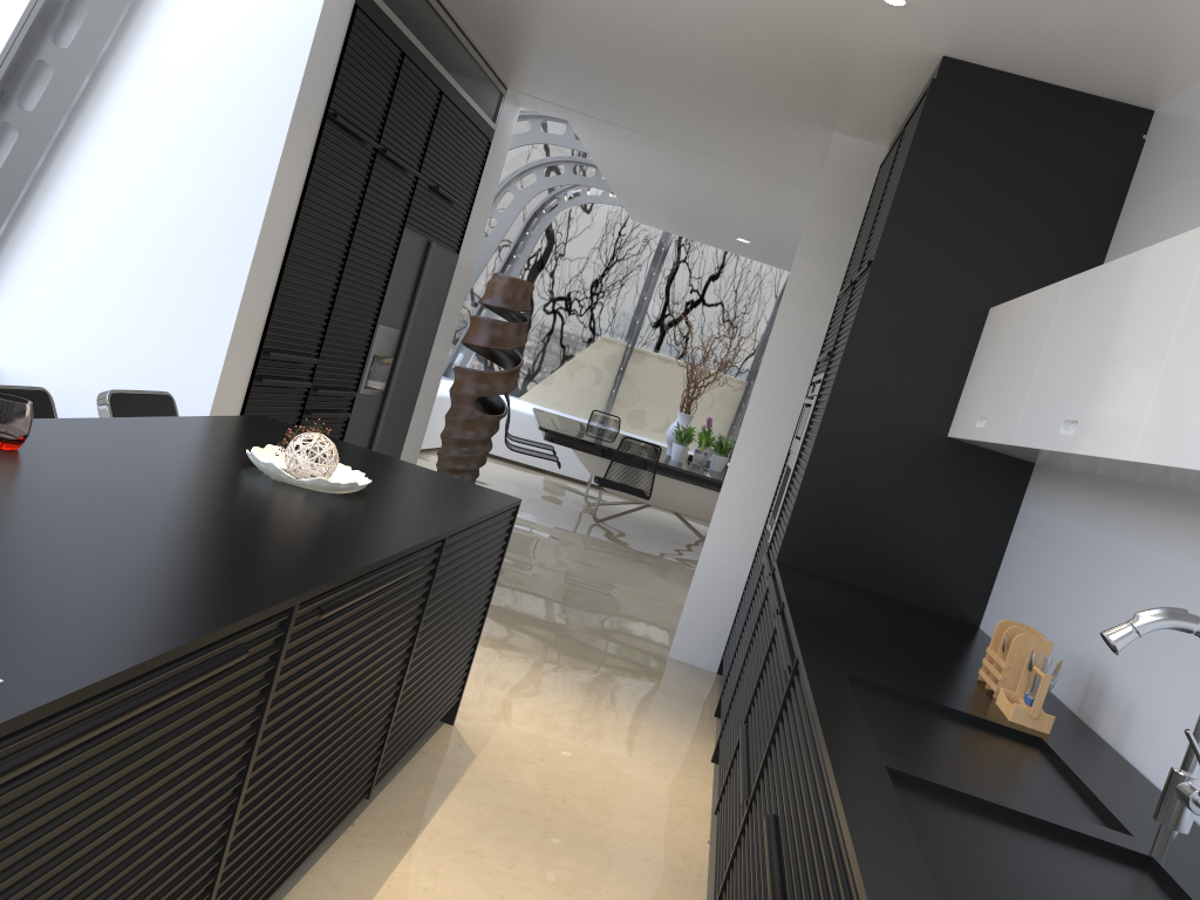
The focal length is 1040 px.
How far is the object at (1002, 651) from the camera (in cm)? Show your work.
Edge pixels: (1033, 627), (980, 681)
Physical span ≈ 20.6 cm
Span in pixels = √((1033 - 980)² + (681 - 627)²) = 76 px
Depth = focal length · physical span / span in pixels = 1040 · 20.6 / 76 = 281.9 cm
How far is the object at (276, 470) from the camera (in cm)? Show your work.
Edge pixels: (245, 451), (368, 484)
Physical span ≈ 34.7 cm
Span in pixels = √((368 - 245)² + (484 - 451)²) = 127 px
Depth = focal length · physical span / span in pixels = 1040 · 34.7 / 127 = 284.2 cm
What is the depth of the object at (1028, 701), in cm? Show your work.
Edge pixels: (1034, 655), (1015, 725)
Physical span ≈ 18.1 cm
Span in pixels = √((1034 - 1015)² + (725 - 655)²) = 73 px
Depth = focal length · physical span / span in pixels = 1040 · 18.1 / 73 = 257.9 cm
